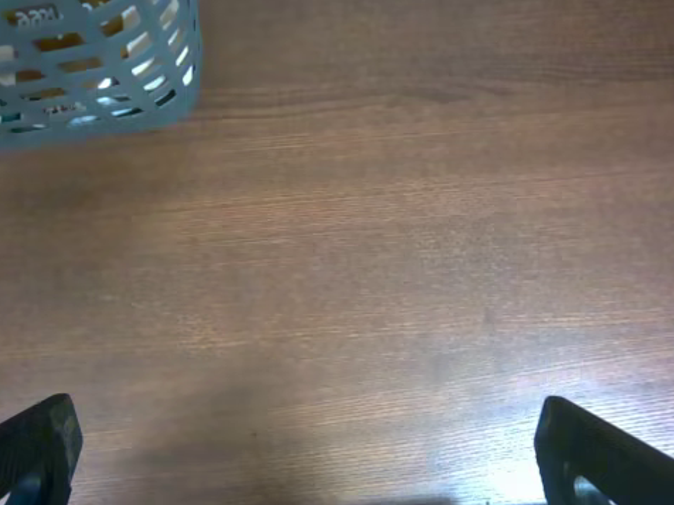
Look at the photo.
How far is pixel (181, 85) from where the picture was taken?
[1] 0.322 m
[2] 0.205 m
1

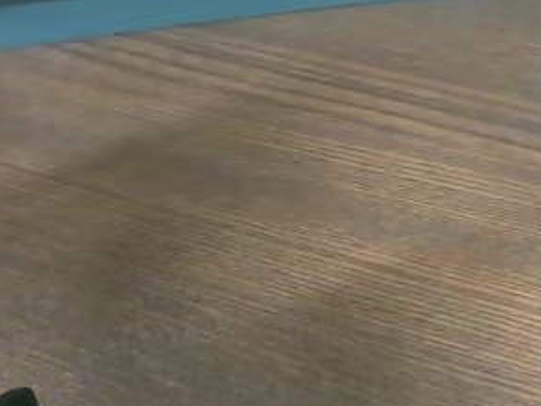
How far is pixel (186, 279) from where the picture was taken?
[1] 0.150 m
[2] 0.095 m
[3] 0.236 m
3

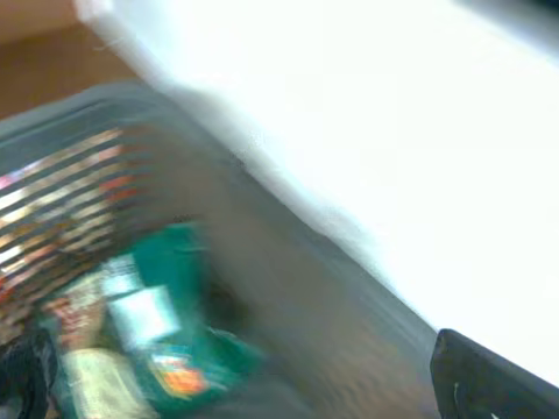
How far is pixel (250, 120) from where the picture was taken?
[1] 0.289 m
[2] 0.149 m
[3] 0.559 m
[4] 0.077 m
3

